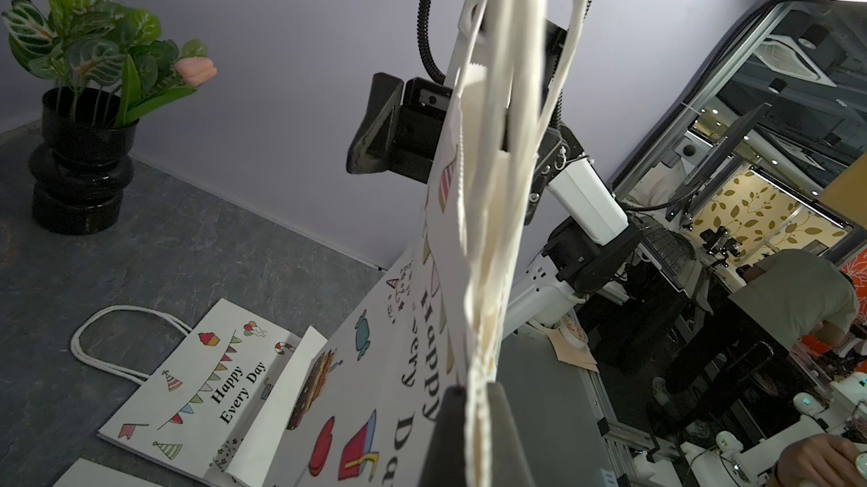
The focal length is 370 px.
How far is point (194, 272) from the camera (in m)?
0.589
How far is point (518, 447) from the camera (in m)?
0.073
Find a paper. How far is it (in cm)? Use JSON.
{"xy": [183, 421], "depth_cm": 44.2}
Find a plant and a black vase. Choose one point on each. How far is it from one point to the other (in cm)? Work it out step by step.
Plant: at (95, 41), depth ≈ 45.2 cm
Black vase: at (81, 166), depth ≈ 49.2 cm
Difference across the image ≈ 15.3 cm
Depth difference = 49.2 − 45.2 = 4.0 cm
Distance = √(difference across the image² + depth difference²) = √(15.3² + 4.0²) = 15.8 cm
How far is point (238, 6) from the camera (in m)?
0.623
